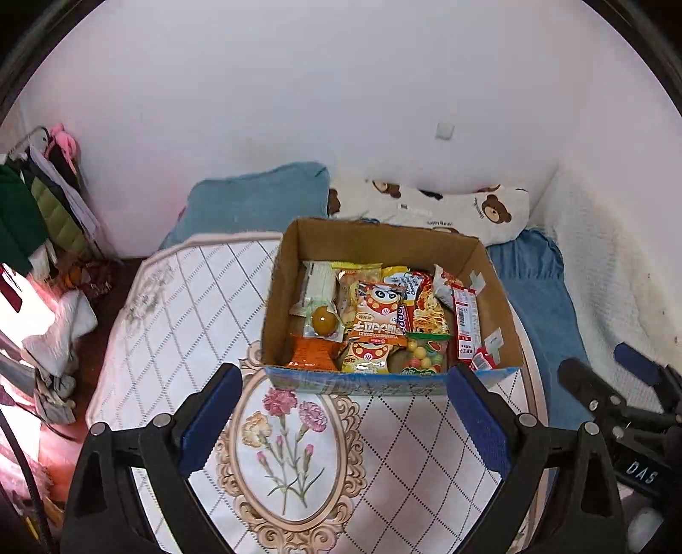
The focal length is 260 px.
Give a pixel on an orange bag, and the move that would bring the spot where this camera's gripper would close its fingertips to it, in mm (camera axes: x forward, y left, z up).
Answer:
[310,351], offset (192, 40, -44)

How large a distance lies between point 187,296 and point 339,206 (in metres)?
0.78

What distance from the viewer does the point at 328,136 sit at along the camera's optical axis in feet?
3.23

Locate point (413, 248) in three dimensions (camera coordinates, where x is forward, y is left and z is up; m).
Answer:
(0.434, -0.121, 0.069)

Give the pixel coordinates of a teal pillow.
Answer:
(255, 200)

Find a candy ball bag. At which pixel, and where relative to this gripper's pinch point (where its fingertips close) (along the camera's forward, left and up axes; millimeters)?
(426, 353), offset (214, -117, -56)

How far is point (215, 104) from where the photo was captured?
0.82 m

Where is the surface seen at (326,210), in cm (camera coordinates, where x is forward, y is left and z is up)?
(105.6, 6.8, 32.6)

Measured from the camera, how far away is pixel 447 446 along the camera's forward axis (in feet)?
0.99

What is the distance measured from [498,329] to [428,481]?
0.800 feet

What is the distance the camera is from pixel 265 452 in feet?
0.96

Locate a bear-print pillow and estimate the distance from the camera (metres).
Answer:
(448, 209), 1.071 metres

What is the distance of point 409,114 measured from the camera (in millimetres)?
886

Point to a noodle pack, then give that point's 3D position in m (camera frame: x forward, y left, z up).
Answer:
(431, 310), at (0.390, -0.137, -0.034)

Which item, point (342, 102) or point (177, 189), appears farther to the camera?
point (177, 189)

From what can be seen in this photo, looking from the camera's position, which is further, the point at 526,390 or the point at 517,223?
the point at 517,223

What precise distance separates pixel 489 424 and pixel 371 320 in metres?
0.29

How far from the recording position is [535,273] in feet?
3.12

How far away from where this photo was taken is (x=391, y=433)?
31.3cm

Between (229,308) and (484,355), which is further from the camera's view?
(229,308)

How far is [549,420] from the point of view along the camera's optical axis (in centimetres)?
31.2

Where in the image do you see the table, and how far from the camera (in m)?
(192, 307), 0.402 m

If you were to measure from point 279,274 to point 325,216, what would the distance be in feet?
2.48
